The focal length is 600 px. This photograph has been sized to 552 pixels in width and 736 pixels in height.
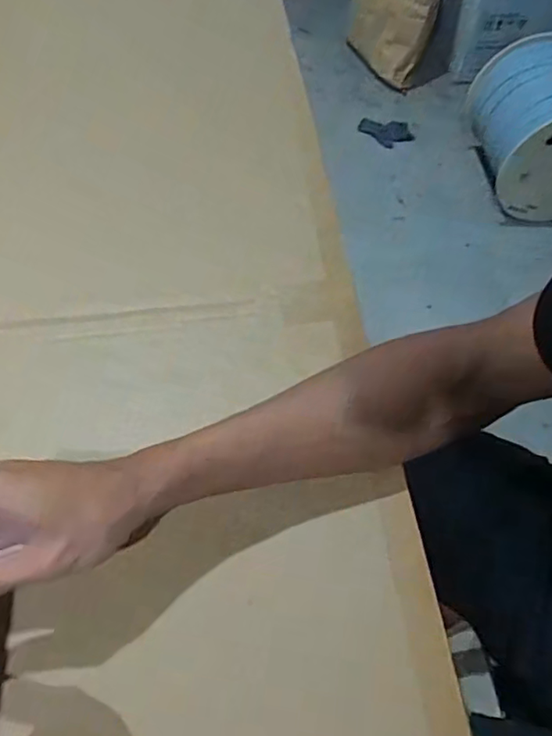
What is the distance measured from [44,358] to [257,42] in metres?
0.517

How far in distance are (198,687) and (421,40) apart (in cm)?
194.3

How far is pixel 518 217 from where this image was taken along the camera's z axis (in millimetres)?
1569

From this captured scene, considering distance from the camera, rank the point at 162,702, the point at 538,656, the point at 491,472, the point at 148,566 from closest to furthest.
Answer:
1. the point at 162,702
2. the point at 148,566
3. the point at 538,656
4. the point at 491,472

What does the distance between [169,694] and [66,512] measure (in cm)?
13.4

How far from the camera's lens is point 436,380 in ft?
1.321

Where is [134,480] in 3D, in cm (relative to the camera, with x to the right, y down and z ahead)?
(-8.3, 6.6, 35.5)

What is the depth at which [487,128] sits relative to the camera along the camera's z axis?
5.259ft

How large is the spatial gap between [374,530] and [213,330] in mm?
210

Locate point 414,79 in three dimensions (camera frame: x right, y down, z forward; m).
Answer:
(0.444, -0.930, 1.882)

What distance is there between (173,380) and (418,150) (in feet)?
4.789

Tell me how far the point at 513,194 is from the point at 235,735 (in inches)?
57.60

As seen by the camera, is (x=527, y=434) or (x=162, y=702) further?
(x=527, y=434)

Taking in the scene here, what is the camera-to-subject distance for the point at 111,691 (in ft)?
1.206

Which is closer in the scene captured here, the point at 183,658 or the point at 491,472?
the point at 183,658

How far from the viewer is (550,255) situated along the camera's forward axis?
149.5 cm

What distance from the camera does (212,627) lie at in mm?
390

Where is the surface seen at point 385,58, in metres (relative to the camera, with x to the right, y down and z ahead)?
(0.346, -0.975, 1.839)

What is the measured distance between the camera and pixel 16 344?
1.648 feet

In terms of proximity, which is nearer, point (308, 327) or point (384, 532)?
point (384, 532)

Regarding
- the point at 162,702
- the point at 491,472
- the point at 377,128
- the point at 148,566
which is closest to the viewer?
the point at 162,702

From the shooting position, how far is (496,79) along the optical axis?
153.8 cm

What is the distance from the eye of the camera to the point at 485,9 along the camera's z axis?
1.741 meters
